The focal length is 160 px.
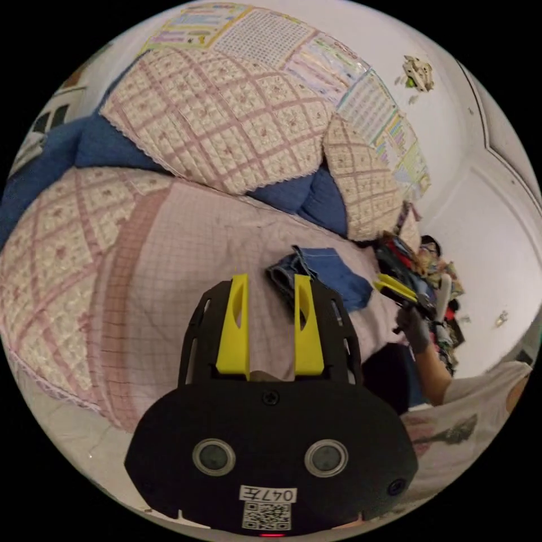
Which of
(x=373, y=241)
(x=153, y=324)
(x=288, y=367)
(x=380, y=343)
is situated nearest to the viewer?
(x=153, y=324)

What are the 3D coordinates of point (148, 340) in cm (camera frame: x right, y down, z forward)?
(-18.9, 9.9, 18.1)

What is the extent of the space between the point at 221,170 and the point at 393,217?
57.28 inches

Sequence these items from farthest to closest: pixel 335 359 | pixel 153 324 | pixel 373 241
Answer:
pixel 373 241 > pixel 153 324 > pixel 335 359

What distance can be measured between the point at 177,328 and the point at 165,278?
100mm

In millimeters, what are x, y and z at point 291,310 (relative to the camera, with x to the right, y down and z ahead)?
(44, 84, 372)

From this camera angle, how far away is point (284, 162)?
59.3cm

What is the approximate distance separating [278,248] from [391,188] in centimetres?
120.1

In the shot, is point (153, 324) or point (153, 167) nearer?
point (153, 324)

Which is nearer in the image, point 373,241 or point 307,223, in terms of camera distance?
point 307,223

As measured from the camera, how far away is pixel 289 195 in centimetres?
71.6

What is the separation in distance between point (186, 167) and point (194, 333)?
641 millimetres

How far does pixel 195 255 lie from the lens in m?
0.326

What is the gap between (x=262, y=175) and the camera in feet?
1.907

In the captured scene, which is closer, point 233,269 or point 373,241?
point 233,269

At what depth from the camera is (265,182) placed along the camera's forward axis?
604 mm

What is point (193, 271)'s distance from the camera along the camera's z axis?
0.299 metres

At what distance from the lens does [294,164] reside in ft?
2.030

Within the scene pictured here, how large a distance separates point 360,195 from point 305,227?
1.616 feet

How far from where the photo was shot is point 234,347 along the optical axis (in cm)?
7.0

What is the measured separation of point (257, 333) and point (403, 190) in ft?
7.761

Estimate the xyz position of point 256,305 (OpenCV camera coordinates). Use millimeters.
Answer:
(-35, 62, 327)

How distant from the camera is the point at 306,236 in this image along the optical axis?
0.705 m
